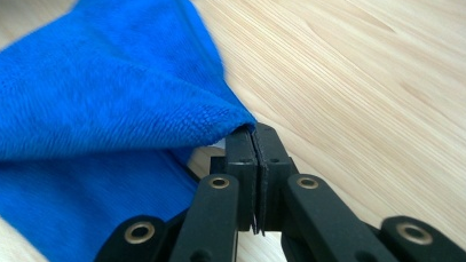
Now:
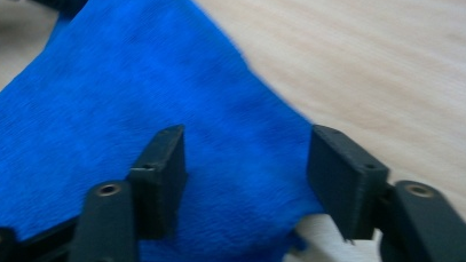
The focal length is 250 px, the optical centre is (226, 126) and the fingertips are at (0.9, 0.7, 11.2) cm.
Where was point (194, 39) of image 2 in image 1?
[187, 40]
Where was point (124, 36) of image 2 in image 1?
[128, 23]
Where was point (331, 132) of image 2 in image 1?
[263, 128]
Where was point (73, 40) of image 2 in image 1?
[88, 14]
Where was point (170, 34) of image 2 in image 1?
[165, 32]
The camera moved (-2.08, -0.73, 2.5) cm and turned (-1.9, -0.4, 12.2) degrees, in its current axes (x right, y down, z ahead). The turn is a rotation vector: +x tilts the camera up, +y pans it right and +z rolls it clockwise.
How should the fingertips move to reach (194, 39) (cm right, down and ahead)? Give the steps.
Match in image 1: (187, 40)
Lens distortion: small
With the camera's turn undone = (187, 40) rotated by (1.9, 0.4, -12.2) degrees = (170, 41)
Parallax in x = 170 − 194 = -24 px
Pixels from centre = 170 − 226 = -56 px
Depth = (focal length × move right − pixels from centre × move ahead) / parallax = (250 × (-2.08) − (-56) × 2.5) / (-24) = (-520 − (-140)) / (-24) = -380 / (-24) = 15.8 cm
Right of the camera = (x − centre x) × depth / focal length = (194 − 226) × 15.8 / 250 = -2.0 cm
Down from the camera = (y − centre y) × depth / focal length = (39 − 126) × 15.8 / 250 = -5.5 cm
From the fingertips = (right, down, depth) − fingertips = (-2.0, -5.5, 15.8) − (0.9, 0.7, 11.2) = (-2.9, -6.2, 4.6) cm
Would closing now pinch that exact spot? no
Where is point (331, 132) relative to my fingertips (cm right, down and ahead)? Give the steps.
Match in image 1: (263, 128)
Lens distortion: small
With the camera's turn undone = (263, 128) rotated by (1.9, 0.4, -12.2) degrees = (264, 112)
Parallax in x = 264 − 331 = -67 px
Pixels from centre = 264 − 226 = 38 px
Depth = (focal length × move right − pixels from centre × move ahead) / parallax = (250 × (-2.08) − 38 × 2.5) / (-67) = (-520 − 95) / (-67) = -615 / (-67) = 9.2 cm
Right of the camera = (x − centre x) × depth / focal length = (331 − 226) × 9.2 / 250 = 3.9 cm
Down from the camera = (y − centre y) × depth / focal length = (132 − 126) × 9.2 / 250 = 0.2 cm
From the fingertips = (right, down, depth) − fingertips = (3.9, 0.2, 9.2) − (0.9, 0.7, 11.2) = (3.0, -0.5, -2.0) cm
Would closing now pinch that exact spot? maybe
